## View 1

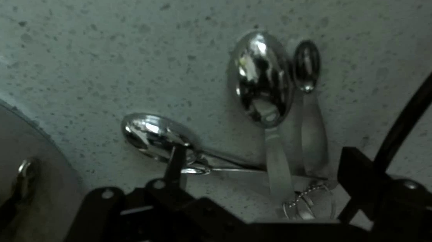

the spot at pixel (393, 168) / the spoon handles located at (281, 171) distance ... 7.5 centimetres
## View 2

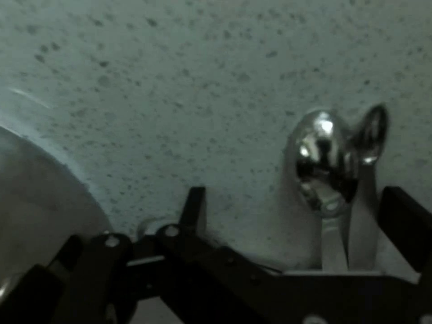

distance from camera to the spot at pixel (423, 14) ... 11.6 centimetres
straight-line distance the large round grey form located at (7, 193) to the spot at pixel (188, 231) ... 5.8 centimetres
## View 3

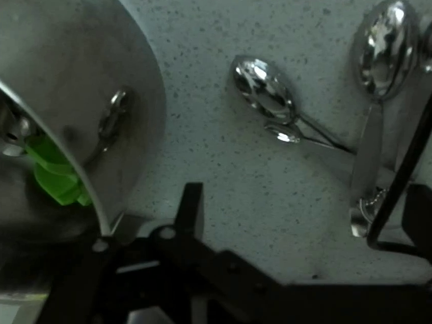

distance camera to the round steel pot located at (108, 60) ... 16.1 centimetres
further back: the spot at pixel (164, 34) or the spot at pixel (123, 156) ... the spot at pixel (164, 34)
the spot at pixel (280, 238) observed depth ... 28.8 centimetres
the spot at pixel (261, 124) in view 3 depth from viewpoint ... 22.7 centimetres
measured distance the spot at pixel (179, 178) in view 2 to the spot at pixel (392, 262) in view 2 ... 12.4 centimetres
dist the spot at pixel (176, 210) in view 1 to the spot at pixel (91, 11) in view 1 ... 9.1 centimetres
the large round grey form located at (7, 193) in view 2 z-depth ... 10.7 centimetres
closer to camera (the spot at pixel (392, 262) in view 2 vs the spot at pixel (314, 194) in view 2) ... the spot at pixel (314, 194) in view 2
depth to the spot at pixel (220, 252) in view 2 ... 9.5 centimetres
